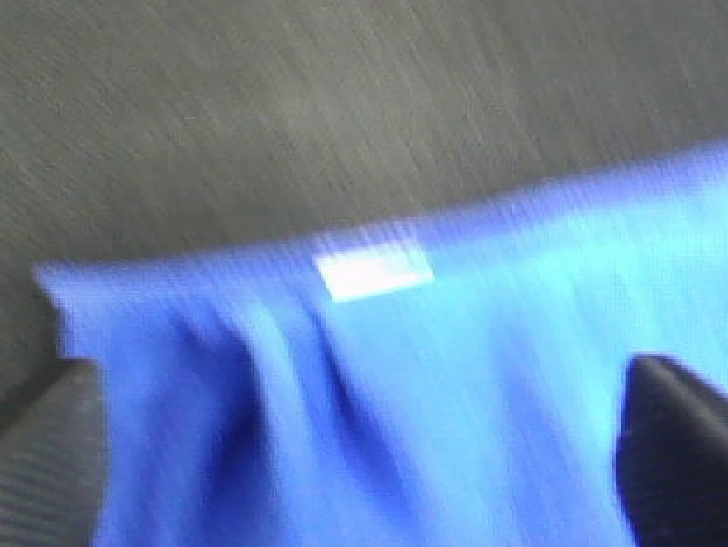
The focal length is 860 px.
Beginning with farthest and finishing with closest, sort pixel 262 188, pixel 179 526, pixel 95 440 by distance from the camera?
1. pixel 262 188
2. pixel 179 526
3. pixel 95 440

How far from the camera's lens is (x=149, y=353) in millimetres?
178

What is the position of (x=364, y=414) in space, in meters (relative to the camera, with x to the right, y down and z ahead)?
(0.000, 0.029, 0.184)

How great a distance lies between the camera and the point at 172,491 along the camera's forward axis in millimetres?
171

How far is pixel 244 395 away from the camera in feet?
0.588

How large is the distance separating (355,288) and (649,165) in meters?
0.087

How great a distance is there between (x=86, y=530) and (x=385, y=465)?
0.253ft

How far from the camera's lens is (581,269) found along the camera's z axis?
0.676ft

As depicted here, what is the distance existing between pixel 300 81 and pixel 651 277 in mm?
97

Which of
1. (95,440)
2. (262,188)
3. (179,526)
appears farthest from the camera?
(262,188)

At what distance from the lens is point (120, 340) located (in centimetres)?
17.8

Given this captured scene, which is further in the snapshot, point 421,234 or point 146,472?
point 421,234

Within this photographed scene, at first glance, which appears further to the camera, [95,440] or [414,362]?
[414,362]

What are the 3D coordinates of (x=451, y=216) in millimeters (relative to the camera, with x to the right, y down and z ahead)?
(21, -14, 206)

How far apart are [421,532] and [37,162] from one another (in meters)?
0.113

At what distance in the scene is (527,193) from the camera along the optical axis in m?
0.212

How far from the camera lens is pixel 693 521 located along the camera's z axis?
10.2 centimetres

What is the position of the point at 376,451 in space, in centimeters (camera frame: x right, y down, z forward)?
(0.3, 3.6, 18.2)

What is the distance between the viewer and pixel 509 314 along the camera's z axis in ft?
0.650

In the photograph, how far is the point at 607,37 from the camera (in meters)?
0.234

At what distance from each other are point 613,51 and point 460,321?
0.307ft

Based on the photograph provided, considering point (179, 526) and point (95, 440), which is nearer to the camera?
point (95, 440)
